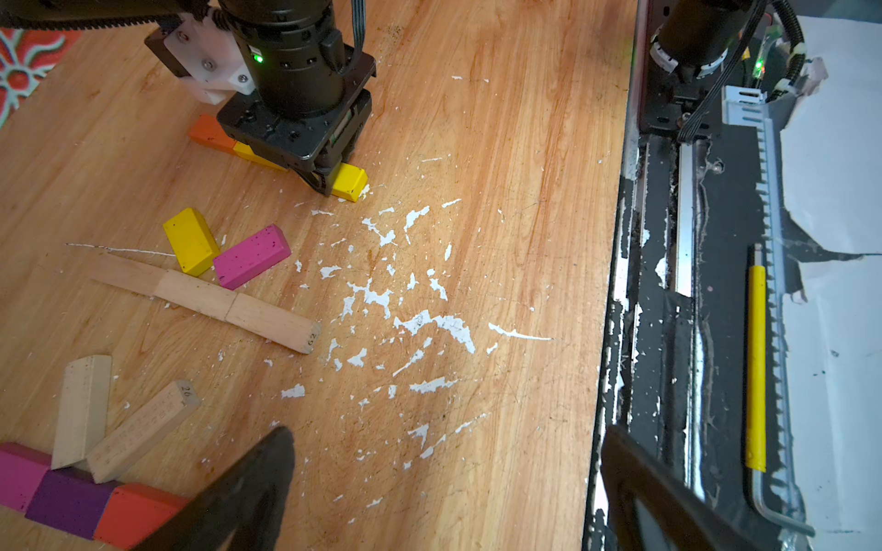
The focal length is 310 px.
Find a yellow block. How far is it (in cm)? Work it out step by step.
Location: (188, 232)
Edge pixels: (177, 214), (206, 270)
Size in the image = sqrt((206 - 177)**2 + (270 - 214)**2) = 63 px
Real size ~ 6.2 cm
Distance from the camera = focal length * real size / size in the image = 310 * 6.2 / 63 = 30.5 cm
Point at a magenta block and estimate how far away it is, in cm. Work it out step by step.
Location: (264, 249)
Edge pixels: (217, 277), (284, 238)
Size in the image = sqrt((284 - 217)**2 + (277 - 238)**2) = 78 px
Real size ~ 6.5 cm
Distance from the camera = focal length * real size / size in the image = 310 * 6.5 / 78 = 25.8 cm
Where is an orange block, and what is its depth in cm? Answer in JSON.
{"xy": [139, 509], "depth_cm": 21.6}
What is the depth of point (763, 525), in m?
0.199
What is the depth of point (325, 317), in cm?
26.7
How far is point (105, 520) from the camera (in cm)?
21.5
